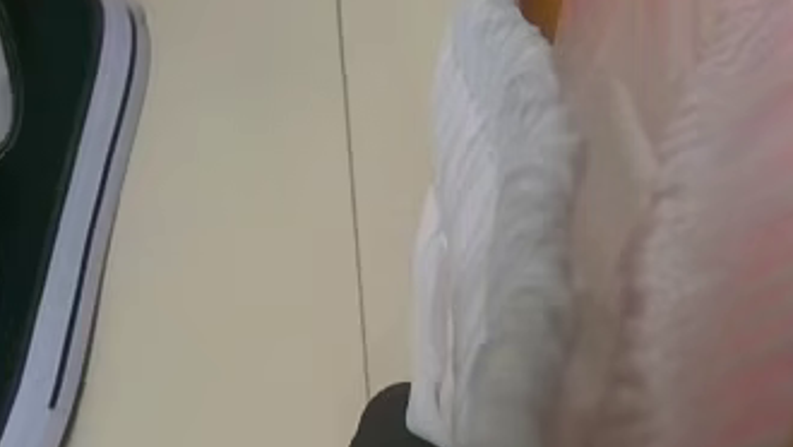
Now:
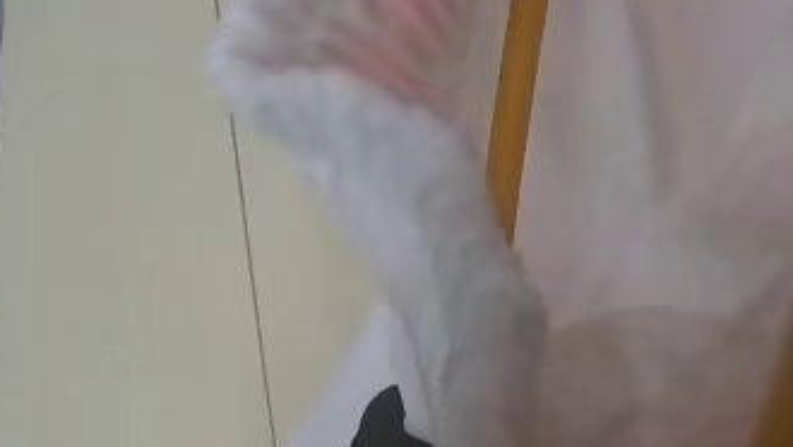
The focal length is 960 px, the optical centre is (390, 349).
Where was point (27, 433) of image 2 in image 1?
[143, 420]
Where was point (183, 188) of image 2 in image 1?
[302, 208]
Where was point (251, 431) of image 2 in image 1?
[349, 410]
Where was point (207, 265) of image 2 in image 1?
[319, 271]
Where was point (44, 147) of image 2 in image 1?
[178, 175]
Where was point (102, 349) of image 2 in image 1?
[218, 345]
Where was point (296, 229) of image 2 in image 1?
[401, 239]
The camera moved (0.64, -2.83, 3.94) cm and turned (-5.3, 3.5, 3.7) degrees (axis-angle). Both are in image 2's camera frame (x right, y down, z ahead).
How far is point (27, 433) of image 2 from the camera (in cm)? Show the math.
In image 1: (143, 420)
Lens distortion: small
Corrected for the turn = (143, 420) rotated by (5.3, -3.5, -3.7) degrees = (83, 349)
Parallax in y = 349 - 433 = -84 px
Pixels from centre = 349 - 349 = 0 px
Depth = (focal length * move down - pixels from centre * move ahead) / parallax = (960 * (-2.83) - 0 * 3.94) / (-84) = (-2716.8 - 0) / (-84) = -2716.8 / (-84) = 32.3 cm
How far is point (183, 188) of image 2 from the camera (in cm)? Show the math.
In image 1: (302, 208)
Lens distortion: small
Corrected for the turn = (302, 208) rotated by (5.3, -3.5, -3.7) degrees = (228, 122)
Parallax in y = 122 - 188 = -66 px
Pixels from centre = 122 - 349 = -227 px
Depth = (focal length * move down - pixels from centre * move ahead) / parallax = (960 * (-2.83) - (-227) * 3.94) / (-66) = (-2716.8 - (-894.38)) / (-66) = -1822.42 / (-66) = 27.6 cm
